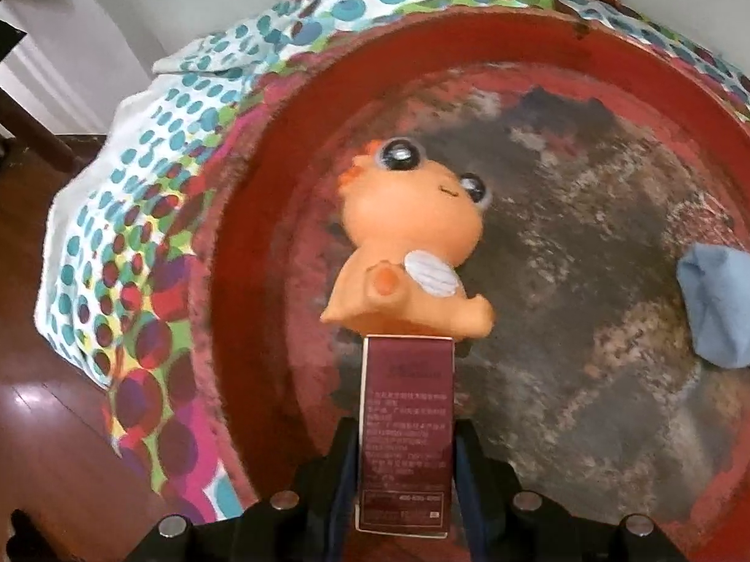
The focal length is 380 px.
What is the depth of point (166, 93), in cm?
36.9
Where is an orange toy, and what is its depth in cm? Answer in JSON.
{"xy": [412, 218], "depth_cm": 10.3}
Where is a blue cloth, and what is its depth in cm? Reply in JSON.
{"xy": [726, 293], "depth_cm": 11.3}
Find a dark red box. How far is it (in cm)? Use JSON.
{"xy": [409, 373], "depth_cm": 11.0}
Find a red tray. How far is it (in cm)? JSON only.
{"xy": [610, 163], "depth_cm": 16.6}
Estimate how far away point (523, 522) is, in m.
0.07
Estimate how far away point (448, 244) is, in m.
0.11
